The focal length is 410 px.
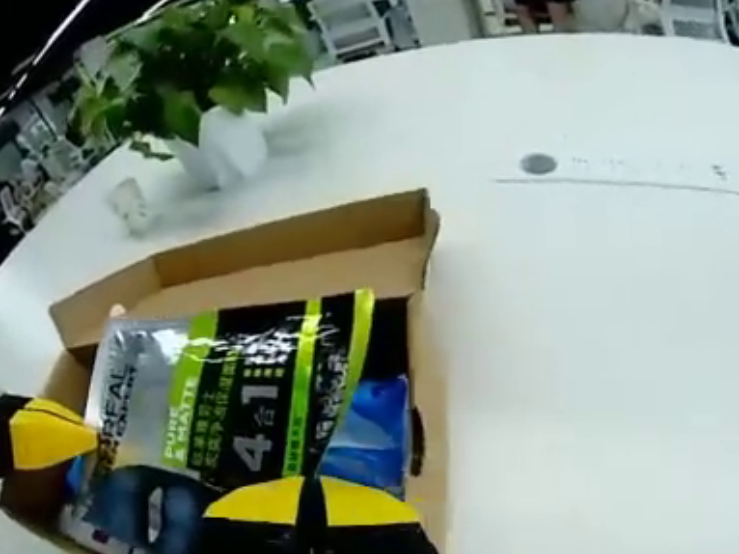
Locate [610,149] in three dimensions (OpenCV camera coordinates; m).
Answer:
(0.271, -0.139, 0.380)

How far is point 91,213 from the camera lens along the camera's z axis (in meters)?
0.868

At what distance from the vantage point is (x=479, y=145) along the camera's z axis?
46.1 centimetres

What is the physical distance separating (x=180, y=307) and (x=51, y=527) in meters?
0.222

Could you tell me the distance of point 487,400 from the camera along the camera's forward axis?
0.784 ft

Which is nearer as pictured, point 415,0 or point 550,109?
point 550,109

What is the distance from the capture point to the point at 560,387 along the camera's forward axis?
22.8 cm

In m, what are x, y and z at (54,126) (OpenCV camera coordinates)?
(-4.382, -2.236, 4.255)

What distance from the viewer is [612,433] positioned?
0.637ft

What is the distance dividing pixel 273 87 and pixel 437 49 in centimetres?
48.7

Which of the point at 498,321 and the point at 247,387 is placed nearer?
the point at 247,387

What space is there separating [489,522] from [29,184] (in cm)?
586.9

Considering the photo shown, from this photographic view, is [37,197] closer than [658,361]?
No

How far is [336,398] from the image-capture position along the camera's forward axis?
13.2 cm

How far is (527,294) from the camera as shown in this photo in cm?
28.8

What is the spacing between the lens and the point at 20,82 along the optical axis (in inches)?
144.97

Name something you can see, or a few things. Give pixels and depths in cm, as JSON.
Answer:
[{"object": "blue wipes pack", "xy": [379, 429], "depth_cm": 19.0}, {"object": "white table", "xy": [639, 332], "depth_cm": 23.1}, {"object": "small cup", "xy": [132, 203], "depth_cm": 60.0}, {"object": "open cardboard shoe box", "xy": [253, 261], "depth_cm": 37.7}, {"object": "potted plant", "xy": [205, 62], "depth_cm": 46.9}]

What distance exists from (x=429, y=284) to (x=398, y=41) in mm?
3294
